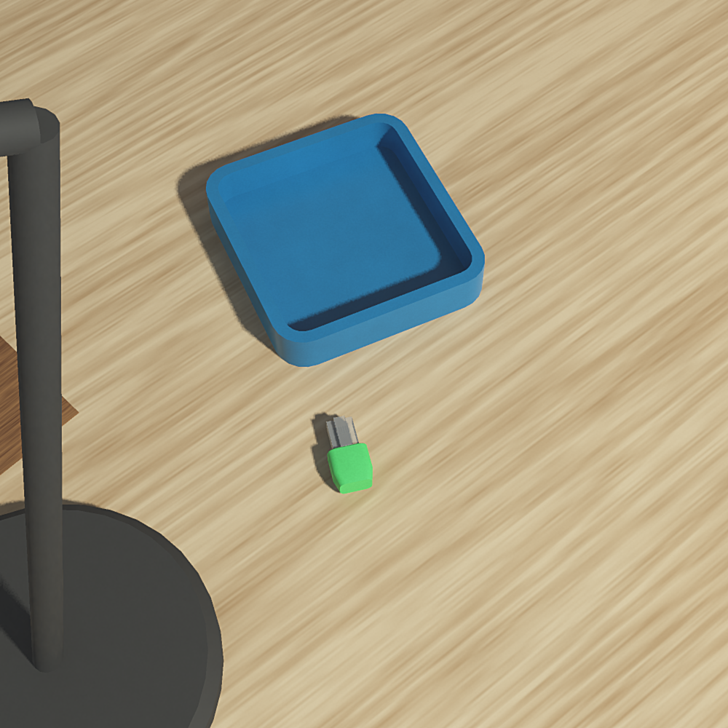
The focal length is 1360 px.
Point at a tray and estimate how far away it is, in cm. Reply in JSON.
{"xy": [344, 239], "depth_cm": 66.3}
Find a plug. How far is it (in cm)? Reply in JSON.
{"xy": [348, 456], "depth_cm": 59.1}
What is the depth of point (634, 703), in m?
0.545
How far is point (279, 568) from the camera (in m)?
0.577
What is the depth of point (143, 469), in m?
0.602
